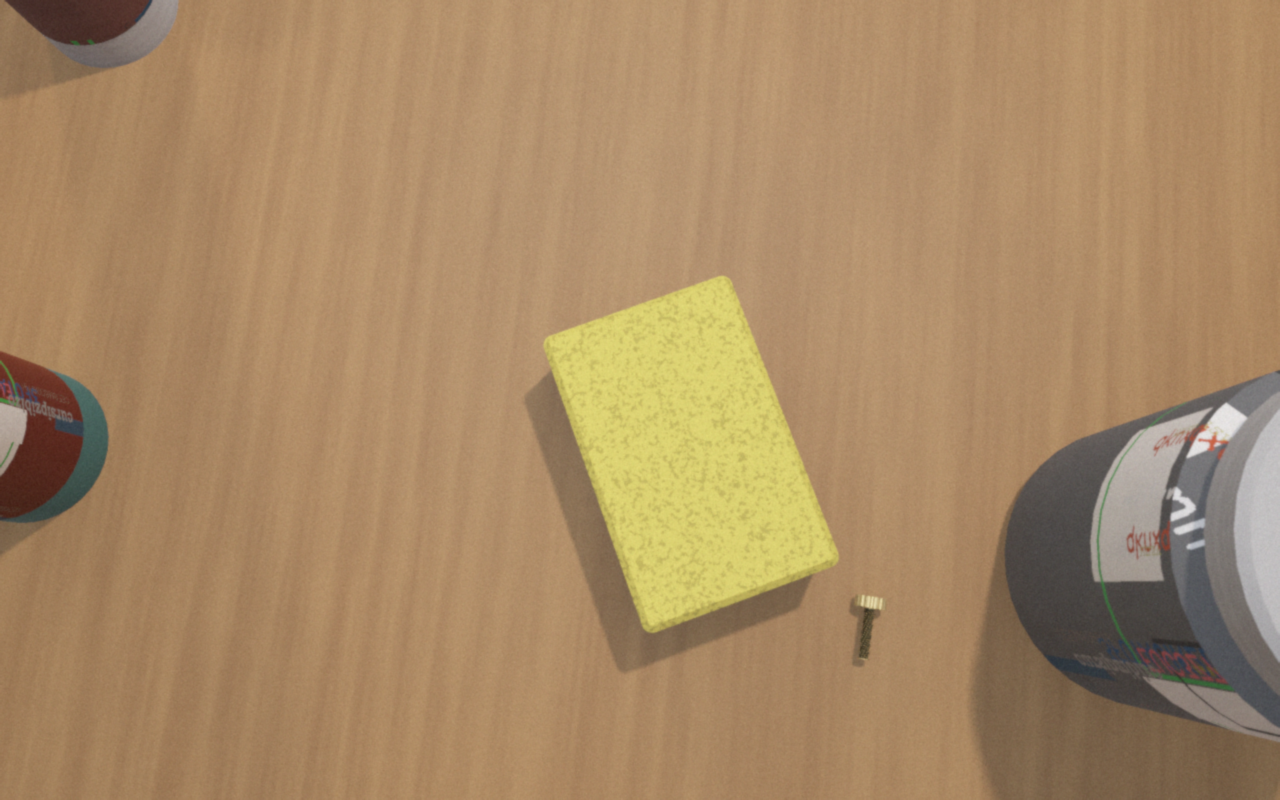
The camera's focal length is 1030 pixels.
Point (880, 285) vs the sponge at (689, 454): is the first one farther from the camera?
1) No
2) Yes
2
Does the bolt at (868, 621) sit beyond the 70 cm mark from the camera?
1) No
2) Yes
1
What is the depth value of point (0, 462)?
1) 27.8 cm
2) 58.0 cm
1
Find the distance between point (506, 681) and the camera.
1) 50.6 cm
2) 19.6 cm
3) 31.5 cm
3
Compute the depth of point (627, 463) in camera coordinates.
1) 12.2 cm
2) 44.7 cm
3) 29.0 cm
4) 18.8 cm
3
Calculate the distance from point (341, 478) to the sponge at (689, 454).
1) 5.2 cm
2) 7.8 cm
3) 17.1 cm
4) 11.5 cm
4
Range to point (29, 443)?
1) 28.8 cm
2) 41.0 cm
1
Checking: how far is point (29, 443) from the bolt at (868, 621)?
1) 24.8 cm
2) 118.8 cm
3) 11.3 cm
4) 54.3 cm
1
